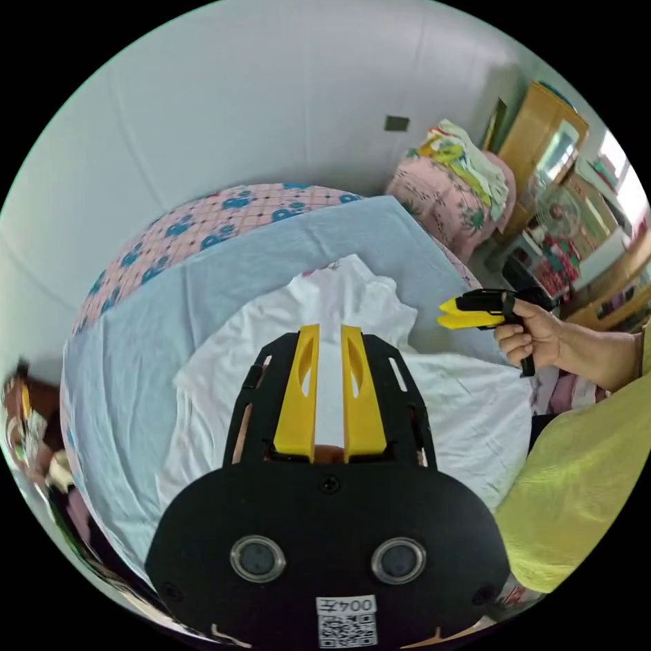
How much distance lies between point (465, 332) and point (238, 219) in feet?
2.475

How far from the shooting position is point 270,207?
0.582m

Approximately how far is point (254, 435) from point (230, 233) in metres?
0.634

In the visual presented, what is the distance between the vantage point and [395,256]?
19.35 inches

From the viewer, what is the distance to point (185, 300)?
1.409ft

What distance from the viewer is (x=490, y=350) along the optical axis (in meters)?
0.398

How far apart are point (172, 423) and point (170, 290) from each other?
1.145ft

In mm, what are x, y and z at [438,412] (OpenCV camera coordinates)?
(226, 172, 326)

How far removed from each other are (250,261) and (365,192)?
1.073 m

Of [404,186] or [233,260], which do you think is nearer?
[233,260]

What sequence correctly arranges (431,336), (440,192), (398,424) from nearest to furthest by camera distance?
(398,424)
(431,336)
(440,192)

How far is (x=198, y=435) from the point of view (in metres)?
0.308

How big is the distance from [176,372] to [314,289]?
1.217 ft

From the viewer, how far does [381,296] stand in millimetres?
447

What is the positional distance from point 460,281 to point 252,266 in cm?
56.9

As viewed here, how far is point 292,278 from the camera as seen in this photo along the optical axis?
461mm

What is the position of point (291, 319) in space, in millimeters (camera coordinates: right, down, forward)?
(-74, -13, 419)

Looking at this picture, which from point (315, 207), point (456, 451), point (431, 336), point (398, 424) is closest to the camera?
point (398, 424)

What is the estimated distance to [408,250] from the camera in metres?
0.503

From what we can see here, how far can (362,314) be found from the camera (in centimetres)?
43.0

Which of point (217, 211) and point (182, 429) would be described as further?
point (217, 211)

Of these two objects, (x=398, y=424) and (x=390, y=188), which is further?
(x=390, y=188)

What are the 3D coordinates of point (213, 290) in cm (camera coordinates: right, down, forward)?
(-28.2, -9.0, 44.3)
